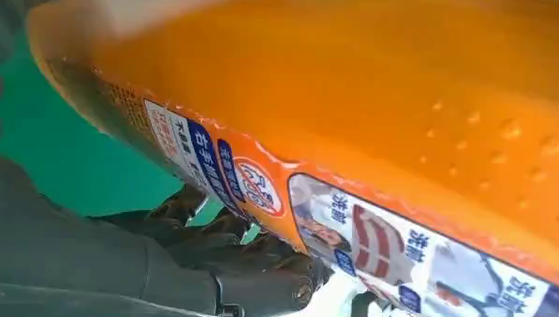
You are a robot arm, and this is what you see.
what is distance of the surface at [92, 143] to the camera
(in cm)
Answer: Maybe 30.3 centimeters.
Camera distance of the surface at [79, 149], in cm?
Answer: Around 29.7 centimeters.
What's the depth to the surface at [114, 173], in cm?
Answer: Roughly 32.9 centimeters from the viewpoint.
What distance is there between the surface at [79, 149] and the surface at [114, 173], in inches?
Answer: Best guess: 1.6 inches.
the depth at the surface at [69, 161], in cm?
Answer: That's 29.6 centimeters.
